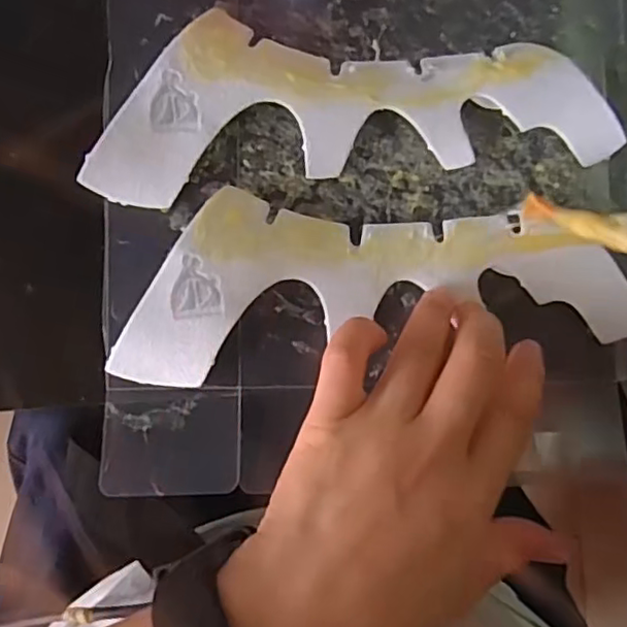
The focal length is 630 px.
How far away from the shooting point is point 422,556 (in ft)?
0.671

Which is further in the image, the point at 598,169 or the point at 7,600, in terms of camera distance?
the point at 7,600

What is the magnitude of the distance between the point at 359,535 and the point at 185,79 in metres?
0.190

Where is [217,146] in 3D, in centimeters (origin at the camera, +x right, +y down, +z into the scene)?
(-4.2, -7.2, 27.3)

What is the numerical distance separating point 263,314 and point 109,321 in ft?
0.210

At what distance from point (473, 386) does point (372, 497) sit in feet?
0.172

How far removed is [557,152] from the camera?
0.918 ft

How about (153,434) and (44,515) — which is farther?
(44,515)

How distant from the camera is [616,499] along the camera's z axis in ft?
3.326

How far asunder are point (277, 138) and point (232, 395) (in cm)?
11.3

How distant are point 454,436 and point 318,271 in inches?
3.52

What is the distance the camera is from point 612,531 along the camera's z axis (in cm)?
101.5

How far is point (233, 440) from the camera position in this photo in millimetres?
262

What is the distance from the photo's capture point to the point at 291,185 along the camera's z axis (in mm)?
275

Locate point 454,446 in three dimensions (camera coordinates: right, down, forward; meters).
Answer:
(0.048, 0.045, 0.216)

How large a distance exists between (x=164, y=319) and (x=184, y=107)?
8.8 cm

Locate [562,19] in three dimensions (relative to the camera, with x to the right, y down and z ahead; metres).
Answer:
(0.112, -0.133, 0.285)

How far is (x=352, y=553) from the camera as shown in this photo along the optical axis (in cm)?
20.3

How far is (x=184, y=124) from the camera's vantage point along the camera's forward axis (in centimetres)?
26.2

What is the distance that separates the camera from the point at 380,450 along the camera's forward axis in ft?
0.706
